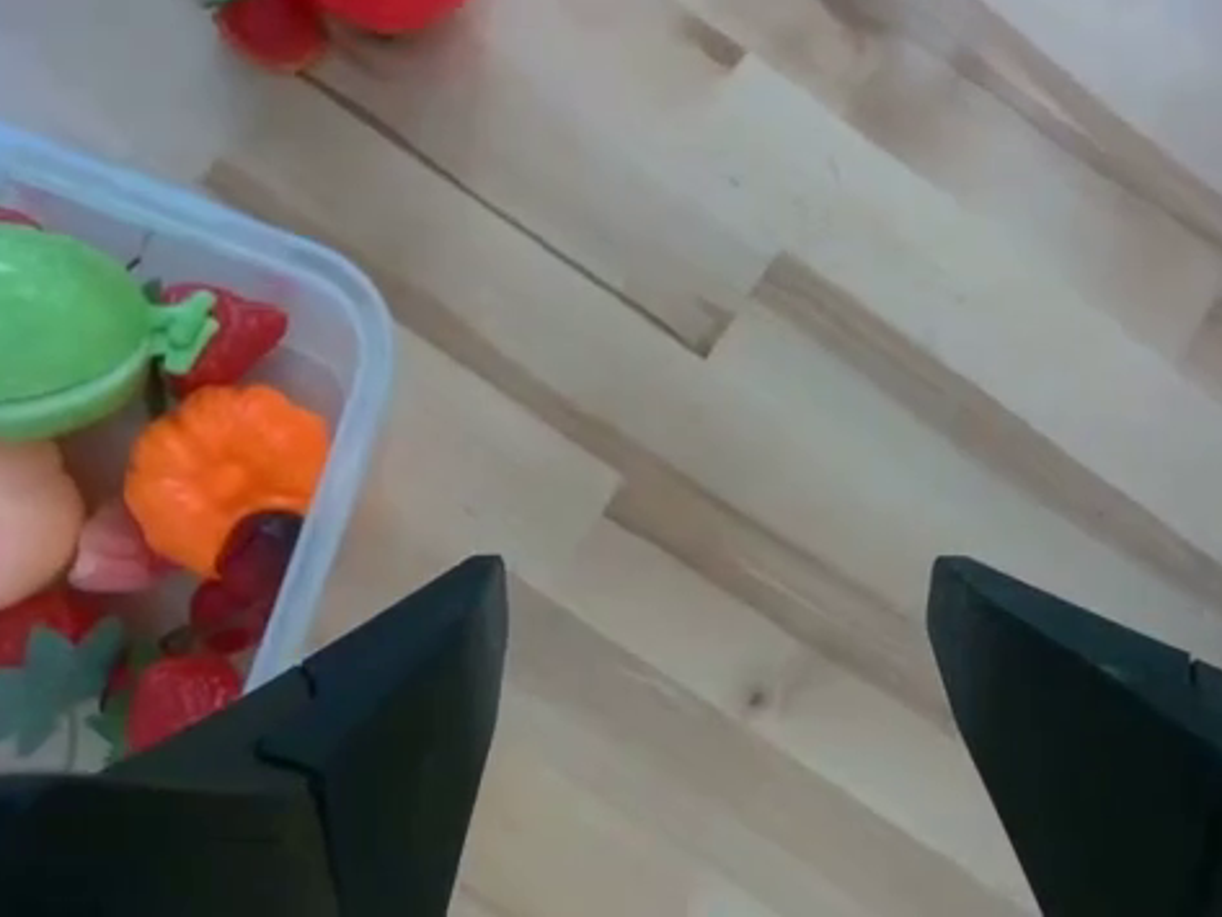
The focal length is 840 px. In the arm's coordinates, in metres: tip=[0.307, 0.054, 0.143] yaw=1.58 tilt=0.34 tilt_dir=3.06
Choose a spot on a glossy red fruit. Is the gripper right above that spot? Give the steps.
Glossy red fruit: at (60, 610)
Where the gripper would land: (681, 496)
Offset right in the picture: about -0.166 m
Offset up in the picture: about -0.028 m
Picture right, in the arm's axes = (cos(yaw), sin(yaw)) = (cos(1.58), sin(1.58)) = (-0.009, 1.000)
Picture up, in the arm's axes = (-sin(yaw), cos(yaw)) = (-1.000, -0.009)
Move = offset right * picture right + offset up * picture up = -0.166 * (-0.009, 1.000) + (-0.028) * (-1.000, -0.009) = (0.029, -0.166) m
Goal = tip + move = (0.307, 0.054) + (0.029, -0.166) = (0.336, -0.112) m
Length of the move = sqrt(0.029^2 + (-0.166)^2) = 0.169 m
Lined up (within 0.02 m)? 0.169 >= 0.02, so no
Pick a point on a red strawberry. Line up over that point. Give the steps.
Red strawberry: at (187, 685)
Where the gripper would land: (681, 496)
Offset right in the picture: about -0.132 m
Offset up in the picture: about -0.048 m
Picture right, in the arm's axes = (cos(yaw), sin(yaw)) = (cos(1.58), sin(1.58)) = (-0.009, 1.000)
Picture up, in the arm's axes = (-sin(yaw), cos(yaw)) = (-1.000, -0.009)
Move = offset right * picture right + offset up * picture up = -0.132 * (-0.009, 1.000) + (-0.048) * (-1.000, -0.009) = (0.049, -0.132) m
Goal = tip + move = (0.307, 0.054) + (0.049, -0.132) = (0.356, -0.078) m
Length of the move = sqrt(0.049^2 + (-0.132)^2) = 0.141 m
Lined up before moving (within 0.02 m)? 0.141 >= 0.02, so no
